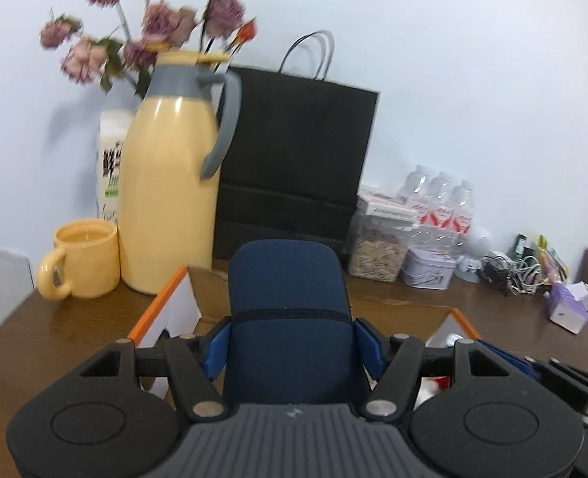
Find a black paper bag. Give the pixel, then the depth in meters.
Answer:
(294,164), 0.472 meters

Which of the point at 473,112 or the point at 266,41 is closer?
the point at 266,41

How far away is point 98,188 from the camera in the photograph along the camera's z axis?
380 millimetres

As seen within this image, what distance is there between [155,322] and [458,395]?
23.2cm

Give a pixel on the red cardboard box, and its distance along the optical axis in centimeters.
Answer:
(167, 302), 25.2 centimeters

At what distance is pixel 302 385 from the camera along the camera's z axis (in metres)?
0.115

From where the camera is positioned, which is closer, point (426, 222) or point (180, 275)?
point (180, 275)

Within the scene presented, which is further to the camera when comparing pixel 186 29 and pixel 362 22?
pixel 362 22

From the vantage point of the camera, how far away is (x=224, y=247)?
0.505 m

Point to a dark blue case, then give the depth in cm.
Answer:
(287, 317), 13.6 cm

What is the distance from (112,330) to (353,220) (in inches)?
16.85

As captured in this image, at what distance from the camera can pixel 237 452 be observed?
0.144 ft

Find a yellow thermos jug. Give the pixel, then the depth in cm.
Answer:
(172, 188), 32.3 cm

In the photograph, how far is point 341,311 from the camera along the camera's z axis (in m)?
0.143

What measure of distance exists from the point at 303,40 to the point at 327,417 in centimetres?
61.1

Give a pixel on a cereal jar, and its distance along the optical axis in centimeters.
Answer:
(377, 247), 51.3 centimeters

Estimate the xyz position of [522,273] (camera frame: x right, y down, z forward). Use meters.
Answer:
(0.619, 0.086, 0.621)

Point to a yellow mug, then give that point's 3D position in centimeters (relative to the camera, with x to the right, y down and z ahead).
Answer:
(82,264), at (-26.2, 2.9, 29.7)

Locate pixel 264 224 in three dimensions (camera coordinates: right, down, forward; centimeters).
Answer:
(-4.9, -2.4, 49.8)

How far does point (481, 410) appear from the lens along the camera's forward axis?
4.9cm

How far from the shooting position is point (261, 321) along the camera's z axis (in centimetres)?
13.4

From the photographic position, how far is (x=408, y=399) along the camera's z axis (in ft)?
0.201

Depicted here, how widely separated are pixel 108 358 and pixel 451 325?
13.94 inches
